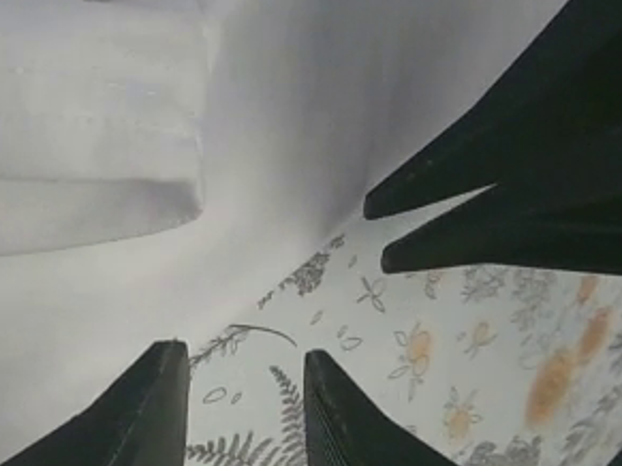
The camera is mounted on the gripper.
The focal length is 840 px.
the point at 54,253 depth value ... 0.190 metres
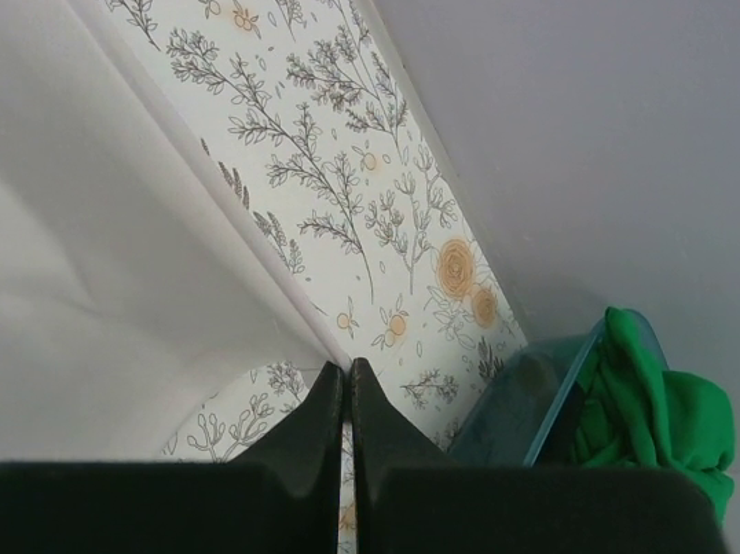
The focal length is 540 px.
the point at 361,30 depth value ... 0.300 metres
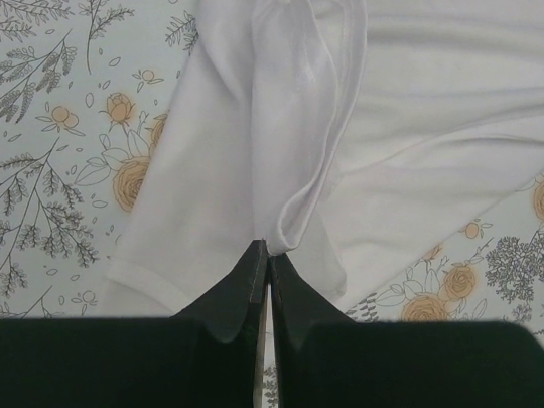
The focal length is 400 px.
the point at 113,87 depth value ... 0.266 metres
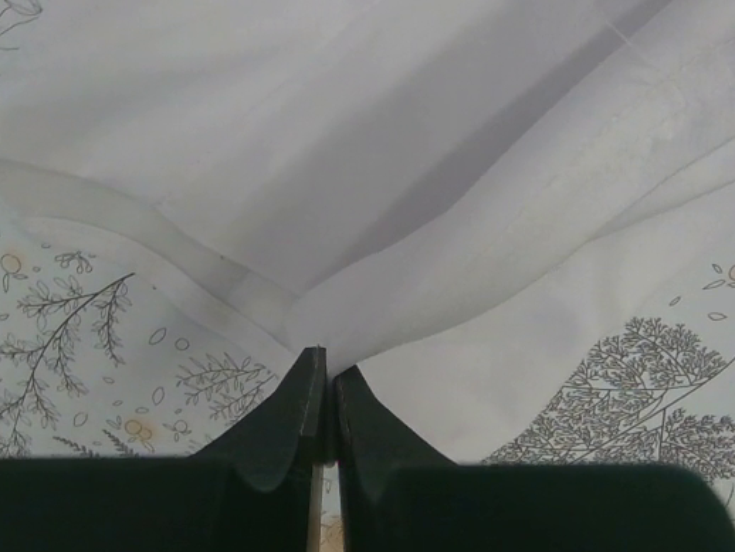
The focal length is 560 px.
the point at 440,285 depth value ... 0.155 metres
